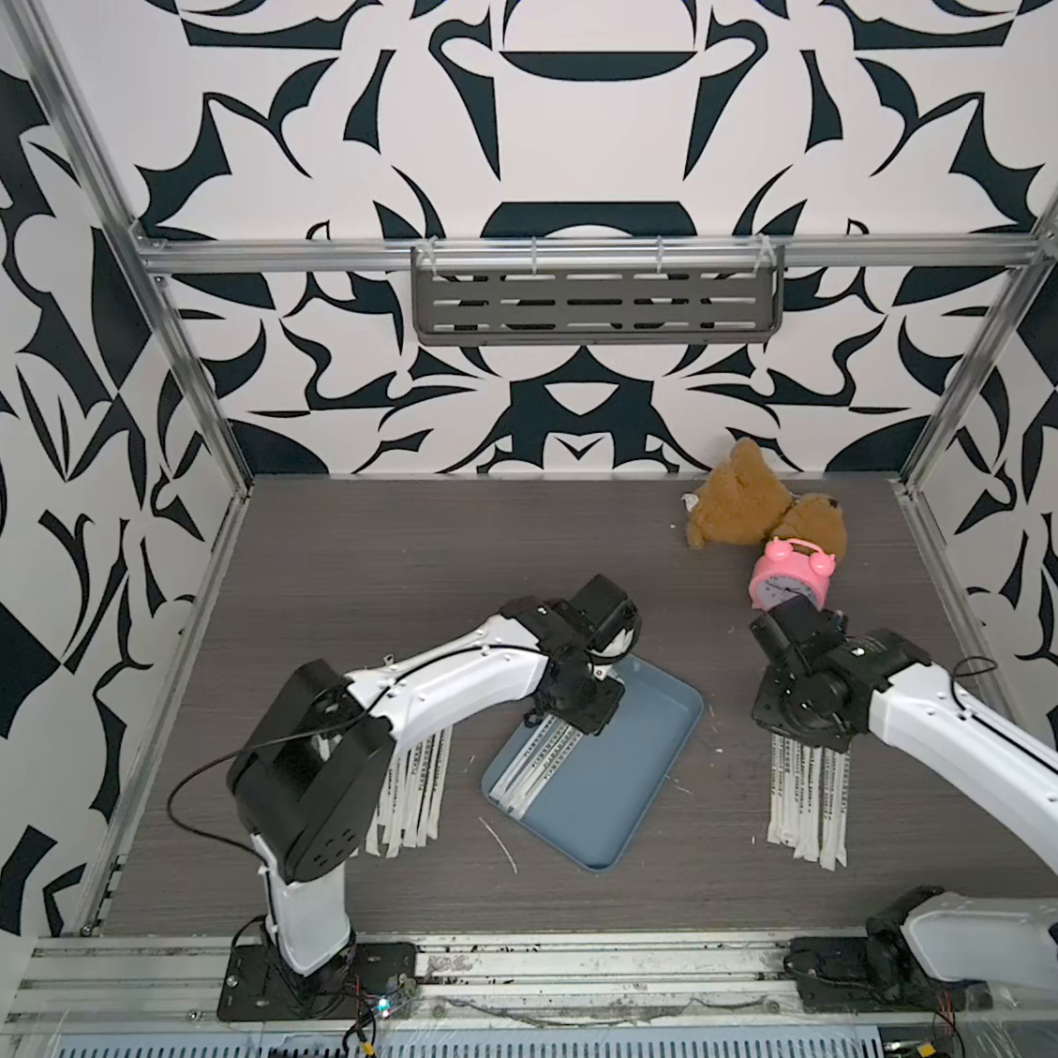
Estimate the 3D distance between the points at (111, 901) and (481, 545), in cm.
64.9
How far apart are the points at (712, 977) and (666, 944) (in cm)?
5.7
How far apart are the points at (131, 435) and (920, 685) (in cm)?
98.5
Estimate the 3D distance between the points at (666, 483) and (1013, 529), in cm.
52.7
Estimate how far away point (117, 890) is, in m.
0.82
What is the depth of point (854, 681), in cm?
58.0
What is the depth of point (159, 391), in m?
1.04
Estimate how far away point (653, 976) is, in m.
0.77
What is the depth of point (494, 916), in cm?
80.3
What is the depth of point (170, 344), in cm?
102.2
